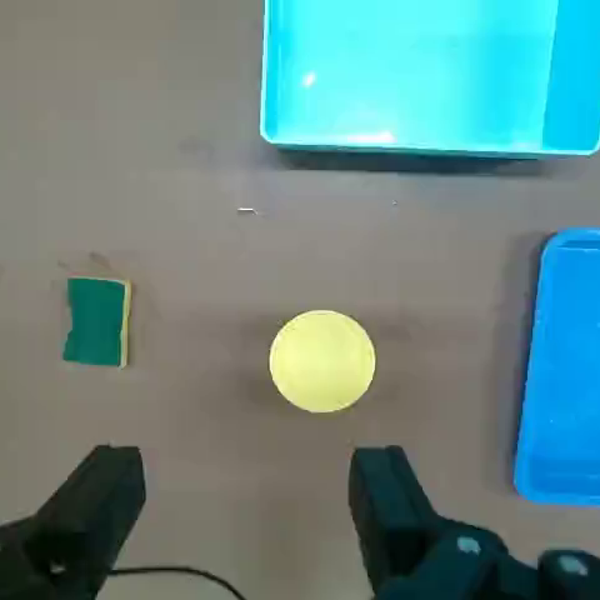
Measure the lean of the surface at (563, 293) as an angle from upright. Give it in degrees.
89
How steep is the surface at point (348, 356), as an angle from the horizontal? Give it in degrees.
5
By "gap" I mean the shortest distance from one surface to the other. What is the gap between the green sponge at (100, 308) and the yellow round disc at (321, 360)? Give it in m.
0.176
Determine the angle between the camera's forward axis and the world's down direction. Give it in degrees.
9
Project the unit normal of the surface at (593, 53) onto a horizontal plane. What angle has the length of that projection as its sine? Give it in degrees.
84
